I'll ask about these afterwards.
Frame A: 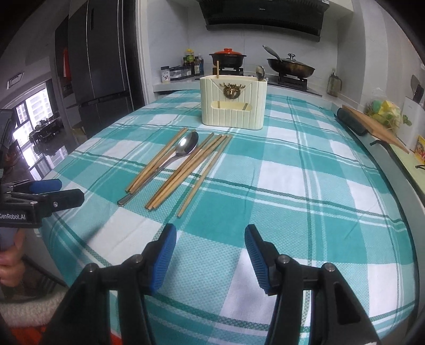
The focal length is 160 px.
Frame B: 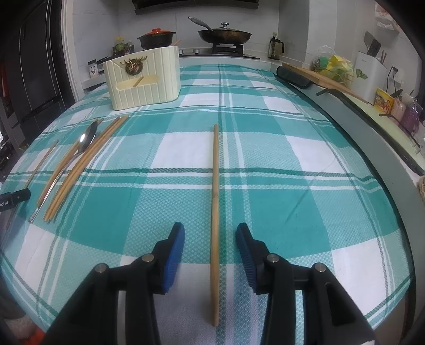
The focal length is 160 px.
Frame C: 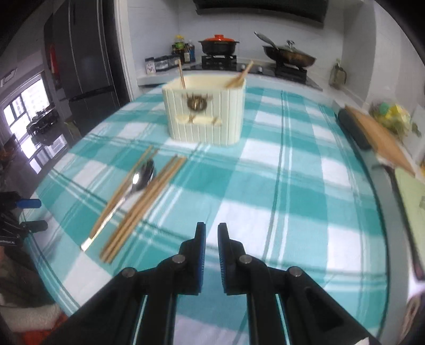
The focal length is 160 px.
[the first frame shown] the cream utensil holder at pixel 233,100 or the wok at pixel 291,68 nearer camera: the cream utensil holder
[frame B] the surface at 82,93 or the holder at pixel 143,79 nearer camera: the holder at pixel 143,79
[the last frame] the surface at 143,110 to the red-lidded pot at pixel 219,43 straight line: 622 mm
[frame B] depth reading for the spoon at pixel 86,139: 206 mm
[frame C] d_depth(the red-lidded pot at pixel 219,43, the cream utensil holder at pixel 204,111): 380 mm
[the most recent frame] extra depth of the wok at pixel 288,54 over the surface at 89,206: 309 mm
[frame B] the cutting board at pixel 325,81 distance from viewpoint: 282 mm
